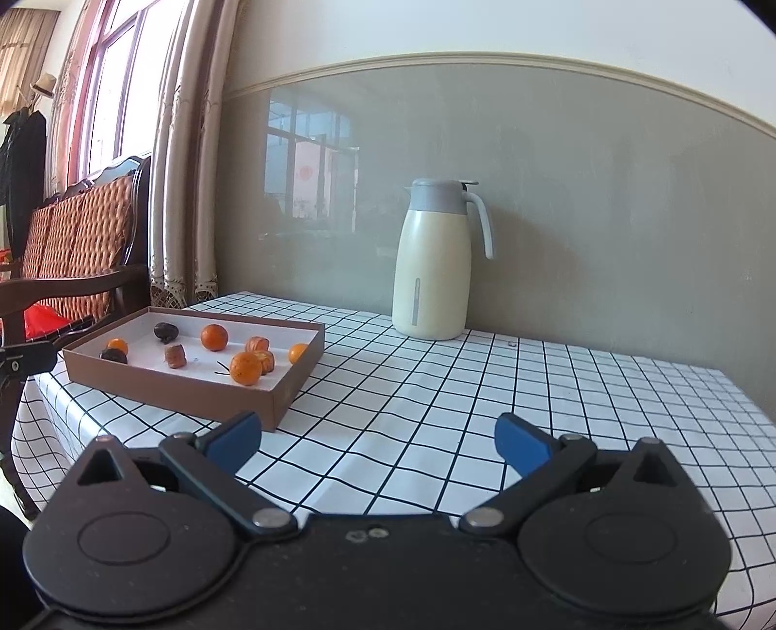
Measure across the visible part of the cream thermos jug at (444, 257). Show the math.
True size ≈ 27.5 cm
Edge pixels: (433, 340), (455, 180)
Size in the image = sqrt((455 - 433)^2 + (340 - 180)^2) = 162 px
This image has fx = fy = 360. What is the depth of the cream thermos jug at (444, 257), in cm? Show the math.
Depth = focal length * true size / size in the image = 360 * 27.5 / 162 = 61.1 cm
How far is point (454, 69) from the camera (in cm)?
58.8
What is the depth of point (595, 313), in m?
0.61
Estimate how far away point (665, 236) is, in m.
0.52
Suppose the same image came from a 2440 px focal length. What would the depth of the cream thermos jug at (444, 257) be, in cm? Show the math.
Depth = focal length * true size / size in the image = 2440 * 27.5 / 162 = 414.2 cm
